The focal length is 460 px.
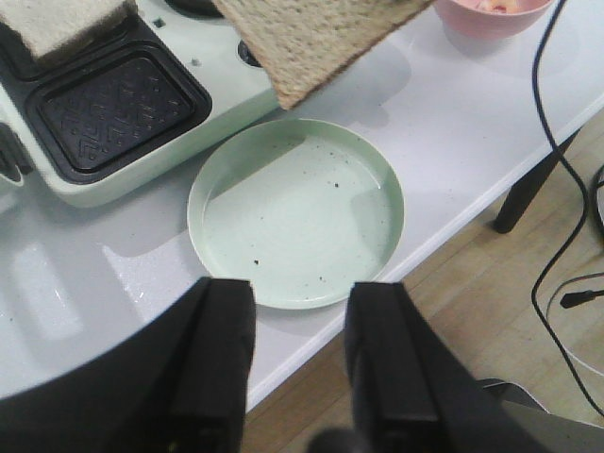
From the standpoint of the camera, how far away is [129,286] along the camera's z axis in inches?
15.08

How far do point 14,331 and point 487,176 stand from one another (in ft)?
1.38

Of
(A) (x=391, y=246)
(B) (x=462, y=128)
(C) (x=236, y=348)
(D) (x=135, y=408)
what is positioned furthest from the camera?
(B) (x=462, y=128)

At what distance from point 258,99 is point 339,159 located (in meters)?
0.09

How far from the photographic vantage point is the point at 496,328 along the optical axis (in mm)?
1158

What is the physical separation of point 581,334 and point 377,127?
100.4 cm

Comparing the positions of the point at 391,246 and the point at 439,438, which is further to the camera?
the point at 391,246

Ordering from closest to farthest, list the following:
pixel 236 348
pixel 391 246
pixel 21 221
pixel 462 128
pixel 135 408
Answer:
pixel 135 408, pixel 236 348, pixel 391 246, pixel 21 221, pixel 462 128

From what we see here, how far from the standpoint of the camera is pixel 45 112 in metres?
0.40

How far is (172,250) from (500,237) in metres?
1.10

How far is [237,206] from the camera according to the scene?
1.351ft

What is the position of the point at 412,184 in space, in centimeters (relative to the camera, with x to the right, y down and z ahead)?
(10.2, -1.9, 42.8)

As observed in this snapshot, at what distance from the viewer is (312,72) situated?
268 millimetres

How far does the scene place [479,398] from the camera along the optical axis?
0.08 meters

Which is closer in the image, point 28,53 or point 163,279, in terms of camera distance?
point 163,279

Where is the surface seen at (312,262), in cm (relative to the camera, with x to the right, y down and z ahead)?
(0.8, 4.8, 38.6)

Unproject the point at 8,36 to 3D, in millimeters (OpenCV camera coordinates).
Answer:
(-283, -162, 446)

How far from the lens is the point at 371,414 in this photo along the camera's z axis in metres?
0.08

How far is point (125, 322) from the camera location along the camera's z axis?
369 millimetres

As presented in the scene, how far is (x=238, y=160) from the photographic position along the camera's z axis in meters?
0.43

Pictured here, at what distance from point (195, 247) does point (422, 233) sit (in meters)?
0.19

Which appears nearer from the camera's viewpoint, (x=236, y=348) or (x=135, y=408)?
(x=135, y=408)

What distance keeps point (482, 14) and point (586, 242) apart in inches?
41.39
